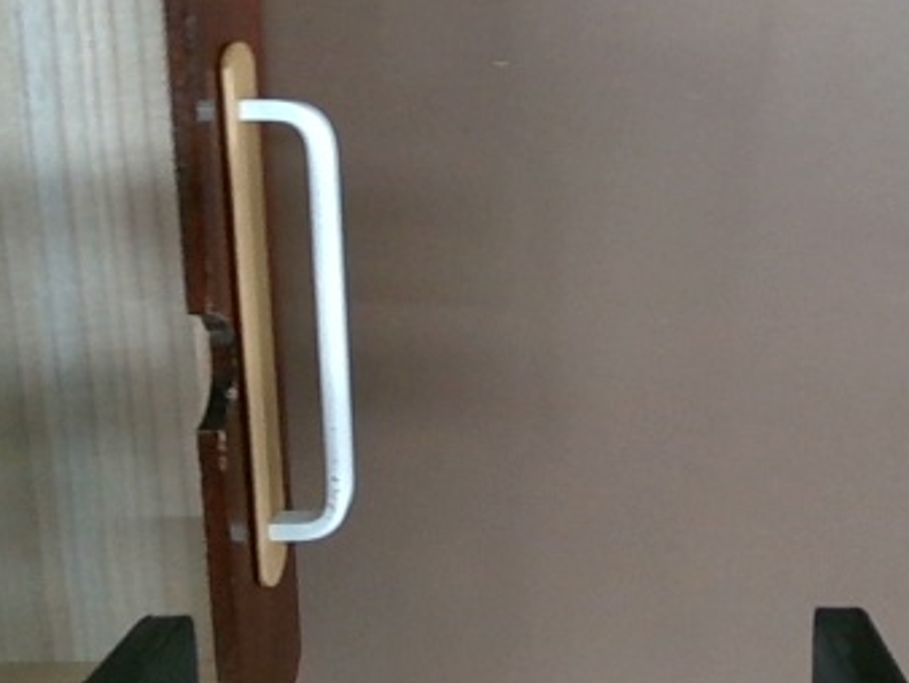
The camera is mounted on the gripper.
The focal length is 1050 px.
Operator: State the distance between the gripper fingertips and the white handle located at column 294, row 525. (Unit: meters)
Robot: 0.265 meters.
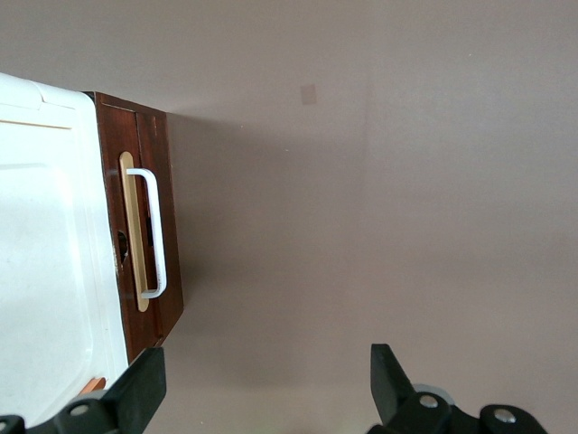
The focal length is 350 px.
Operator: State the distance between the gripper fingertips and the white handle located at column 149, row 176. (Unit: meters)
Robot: 0.331 meters.
